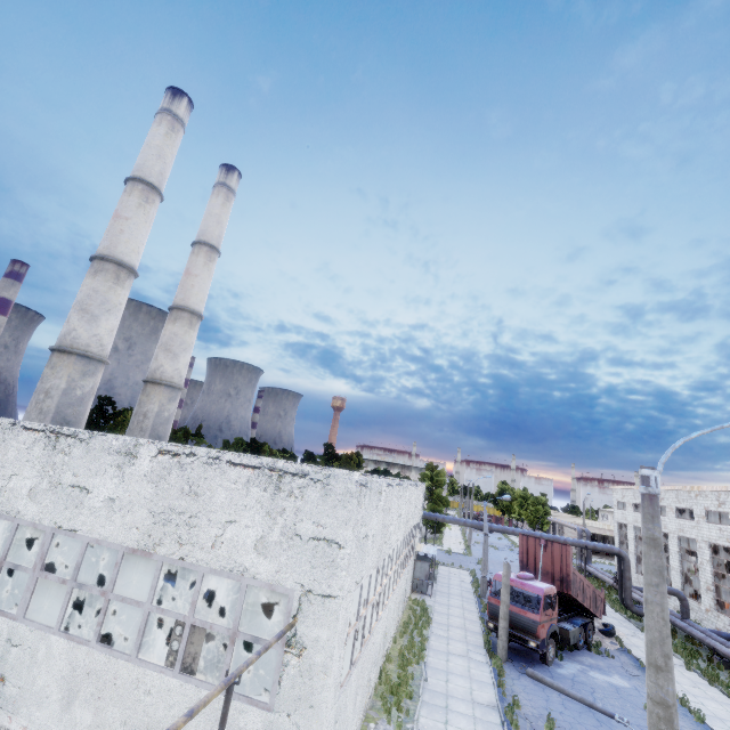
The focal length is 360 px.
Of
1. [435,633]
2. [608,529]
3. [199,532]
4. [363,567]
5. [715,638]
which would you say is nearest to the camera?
[199,532]

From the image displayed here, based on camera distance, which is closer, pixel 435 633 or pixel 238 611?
pixel 238 611

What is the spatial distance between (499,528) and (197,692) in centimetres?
2887

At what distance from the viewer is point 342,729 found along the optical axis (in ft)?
31.9

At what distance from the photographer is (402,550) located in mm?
20578

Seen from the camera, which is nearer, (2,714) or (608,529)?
(2,714)

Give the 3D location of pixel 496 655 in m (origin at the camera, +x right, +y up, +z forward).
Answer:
(6.54, -14.40, 18.11)

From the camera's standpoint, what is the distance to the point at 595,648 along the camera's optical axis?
2147cm

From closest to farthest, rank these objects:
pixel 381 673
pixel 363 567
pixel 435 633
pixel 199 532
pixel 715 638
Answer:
pixel 199 532, pixel 363 567, pixel 381 673, pixel 435 633, pixel 715 638

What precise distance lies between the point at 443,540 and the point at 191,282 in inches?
1918

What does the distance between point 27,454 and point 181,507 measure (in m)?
6.23

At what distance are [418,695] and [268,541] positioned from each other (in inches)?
439

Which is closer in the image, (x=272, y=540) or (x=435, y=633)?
(x=272, y=540)

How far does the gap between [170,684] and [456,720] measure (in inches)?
423

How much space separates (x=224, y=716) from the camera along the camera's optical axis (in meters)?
6.08

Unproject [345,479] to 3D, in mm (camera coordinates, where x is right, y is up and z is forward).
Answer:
(-517, -2969, 9453)

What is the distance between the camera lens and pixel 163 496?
10422mm

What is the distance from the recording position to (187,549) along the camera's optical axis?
9.80 metres

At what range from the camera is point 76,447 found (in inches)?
456

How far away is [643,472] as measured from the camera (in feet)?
20.0

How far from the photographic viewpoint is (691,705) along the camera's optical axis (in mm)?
17312

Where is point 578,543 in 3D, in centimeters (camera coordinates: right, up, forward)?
(1783, -1488, 3042)

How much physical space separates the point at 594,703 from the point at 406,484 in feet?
38.5
